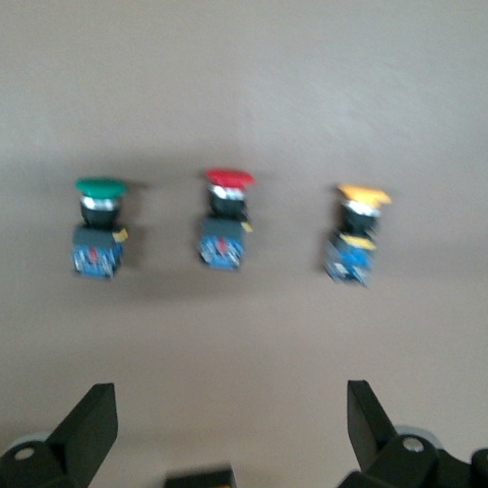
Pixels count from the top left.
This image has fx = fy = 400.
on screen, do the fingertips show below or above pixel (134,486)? above
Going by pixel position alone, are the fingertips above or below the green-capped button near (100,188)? below
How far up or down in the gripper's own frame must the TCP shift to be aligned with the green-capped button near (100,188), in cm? up by 8.7 centimeters
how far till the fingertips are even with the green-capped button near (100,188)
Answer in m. 0.154 meters
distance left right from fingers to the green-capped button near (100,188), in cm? left by 11.0 centimeters
